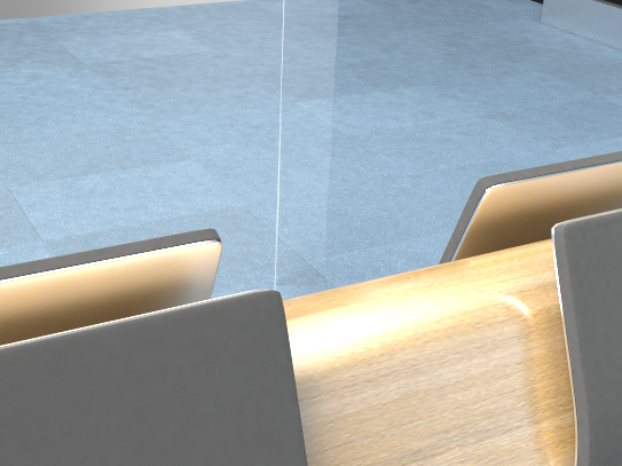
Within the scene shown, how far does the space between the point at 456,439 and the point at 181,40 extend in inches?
180

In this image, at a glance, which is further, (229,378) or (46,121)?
(46,121)

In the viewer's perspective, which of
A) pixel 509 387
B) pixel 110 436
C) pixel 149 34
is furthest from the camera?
pixel 149 34

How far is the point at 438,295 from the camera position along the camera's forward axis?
5.09ft

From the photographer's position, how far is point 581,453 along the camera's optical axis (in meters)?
1.59

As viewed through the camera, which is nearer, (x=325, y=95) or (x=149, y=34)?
(x=325, y=95)

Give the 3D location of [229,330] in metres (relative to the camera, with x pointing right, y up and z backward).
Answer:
(-0.10, -0.12, -1.29)

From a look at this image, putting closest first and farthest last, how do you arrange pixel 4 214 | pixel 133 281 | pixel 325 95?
pixel 133 281
pixel 4 214
pixel 325 95

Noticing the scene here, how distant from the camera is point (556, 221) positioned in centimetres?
186

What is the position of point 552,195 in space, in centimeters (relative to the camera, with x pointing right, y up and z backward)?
(42, 7, -178)

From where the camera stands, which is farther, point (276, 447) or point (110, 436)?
point (276, 447)

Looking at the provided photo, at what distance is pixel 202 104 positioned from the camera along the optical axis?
4.75 m

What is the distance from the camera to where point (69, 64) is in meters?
5.25

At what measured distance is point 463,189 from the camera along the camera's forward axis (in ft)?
13.0

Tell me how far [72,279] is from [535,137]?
3441 mm

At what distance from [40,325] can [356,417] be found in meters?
0.46

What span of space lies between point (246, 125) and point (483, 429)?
310 cm

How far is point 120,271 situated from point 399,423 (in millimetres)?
455

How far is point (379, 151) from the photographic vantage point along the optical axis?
14.1ft

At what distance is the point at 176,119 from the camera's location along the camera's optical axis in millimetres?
4545

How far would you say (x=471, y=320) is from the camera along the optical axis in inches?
60.9

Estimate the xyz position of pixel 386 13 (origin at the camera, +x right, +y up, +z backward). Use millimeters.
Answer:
(494, 1438, -6581)

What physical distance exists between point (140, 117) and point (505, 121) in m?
1.68
